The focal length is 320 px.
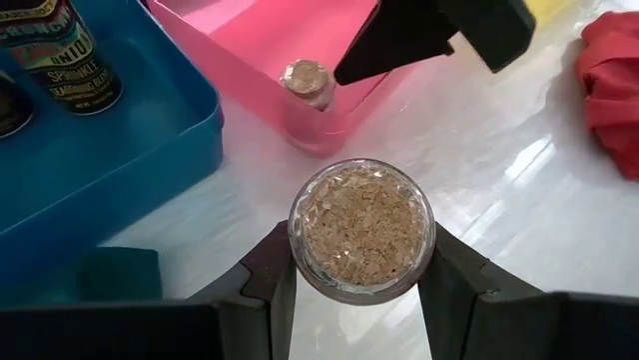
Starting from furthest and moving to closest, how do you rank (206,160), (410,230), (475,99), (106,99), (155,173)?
(475,99) > (106,99) > (206,160) > (155,173) > (410,230)

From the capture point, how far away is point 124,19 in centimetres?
28.7

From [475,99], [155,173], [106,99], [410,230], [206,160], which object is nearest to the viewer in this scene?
[410,230]

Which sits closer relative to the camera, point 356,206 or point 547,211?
point 356,206

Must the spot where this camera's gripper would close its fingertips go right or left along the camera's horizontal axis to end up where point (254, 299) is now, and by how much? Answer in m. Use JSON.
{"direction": "left", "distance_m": 0.023}

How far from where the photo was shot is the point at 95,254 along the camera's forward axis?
196mm

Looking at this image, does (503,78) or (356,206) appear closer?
(356,206)

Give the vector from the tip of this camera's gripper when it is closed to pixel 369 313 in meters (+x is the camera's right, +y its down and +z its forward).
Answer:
(0.023, 0.071, 0.113)

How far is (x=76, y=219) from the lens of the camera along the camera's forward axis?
17.9cm

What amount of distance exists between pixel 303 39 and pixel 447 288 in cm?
29.9

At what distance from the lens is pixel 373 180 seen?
0.087m

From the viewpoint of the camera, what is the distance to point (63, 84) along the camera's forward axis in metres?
0.231

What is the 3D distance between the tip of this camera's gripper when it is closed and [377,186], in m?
0.030

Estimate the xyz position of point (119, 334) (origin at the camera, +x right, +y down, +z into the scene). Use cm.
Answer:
(-2.1, 1.6, 3.4)

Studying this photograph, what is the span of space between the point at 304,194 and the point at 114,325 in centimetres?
5.8

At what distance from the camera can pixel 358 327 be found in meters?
0.218

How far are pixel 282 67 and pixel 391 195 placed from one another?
0.250 meters

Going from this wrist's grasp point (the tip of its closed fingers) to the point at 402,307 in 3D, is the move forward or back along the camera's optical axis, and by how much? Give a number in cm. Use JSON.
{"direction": "forward", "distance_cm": 11.6}

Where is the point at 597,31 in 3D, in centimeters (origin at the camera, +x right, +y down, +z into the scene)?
(27.8, -15.2, 32.3)

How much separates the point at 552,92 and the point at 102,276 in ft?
1.344

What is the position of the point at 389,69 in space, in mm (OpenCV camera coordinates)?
(45, -75, 214)

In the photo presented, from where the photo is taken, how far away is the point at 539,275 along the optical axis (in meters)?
0.242

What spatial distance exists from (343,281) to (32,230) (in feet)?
0.567

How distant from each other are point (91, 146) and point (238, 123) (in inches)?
4.54

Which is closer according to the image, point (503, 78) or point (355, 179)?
point (355, 179)

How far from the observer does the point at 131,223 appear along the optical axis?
0.229m

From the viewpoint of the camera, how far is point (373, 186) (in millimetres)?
87
